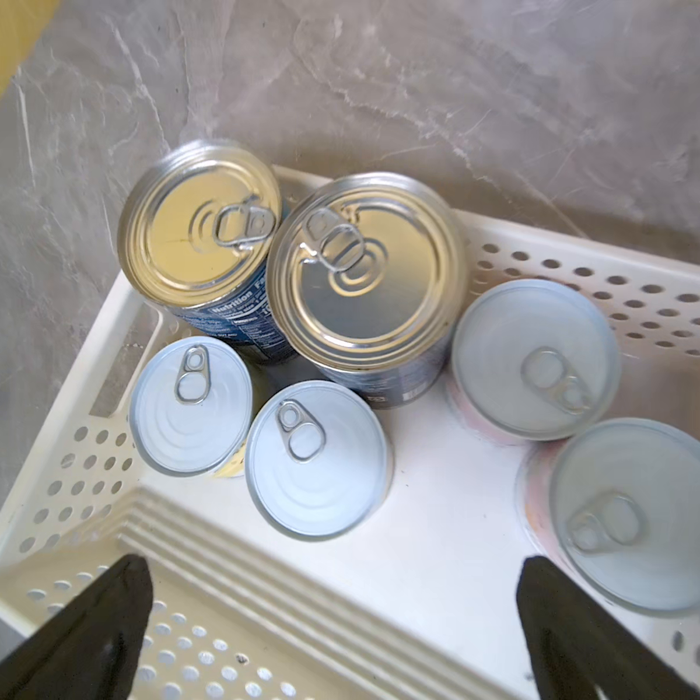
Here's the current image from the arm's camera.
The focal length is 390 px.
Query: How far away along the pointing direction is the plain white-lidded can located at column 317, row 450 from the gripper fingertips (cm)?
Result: around 9.8 cm
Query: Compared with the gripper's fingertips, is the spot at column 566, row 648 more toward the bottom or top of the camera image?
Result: bottom
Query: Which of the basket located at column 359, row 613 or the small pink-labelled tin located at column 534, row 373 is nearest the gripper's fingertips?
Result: the small pink-labelled tin
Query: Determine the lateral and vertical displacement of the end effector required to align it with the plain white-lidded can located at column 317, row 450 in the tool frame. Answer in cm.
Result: 0.6 cm to the left, then 4.4 cm down
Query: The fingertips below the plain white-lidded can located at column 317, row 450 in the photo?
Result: yes
